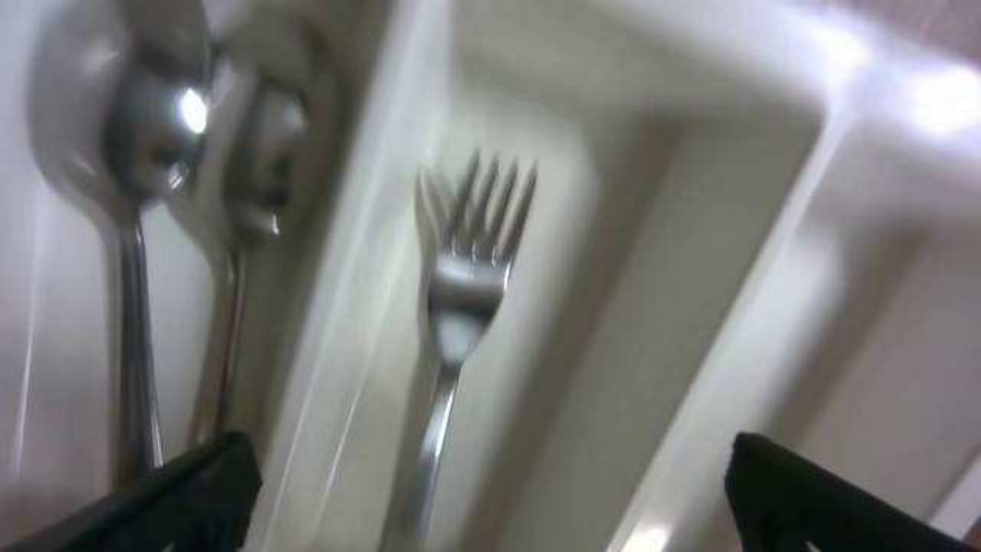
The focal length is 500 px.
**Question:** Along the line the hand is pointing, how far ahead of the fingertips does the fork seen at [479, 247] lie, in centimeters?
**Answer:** 8.1

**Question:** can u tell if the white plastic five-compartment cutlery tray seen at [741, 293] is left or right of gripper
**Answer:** right

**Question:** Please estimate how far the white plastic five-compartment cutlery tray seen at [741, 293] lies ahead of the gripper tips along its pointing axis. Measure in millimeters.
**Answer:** 45

